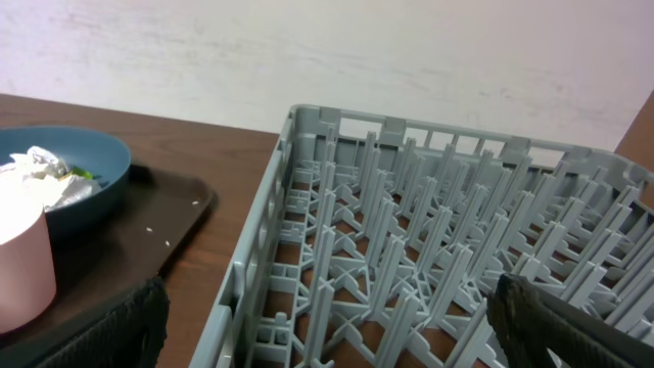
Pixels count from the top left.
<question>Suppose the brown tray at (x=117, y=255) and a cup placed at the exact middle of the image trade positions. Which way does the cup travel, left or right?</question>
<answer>left</answer>
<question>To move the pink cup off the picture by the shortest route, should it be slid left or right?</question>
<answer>left</answer>
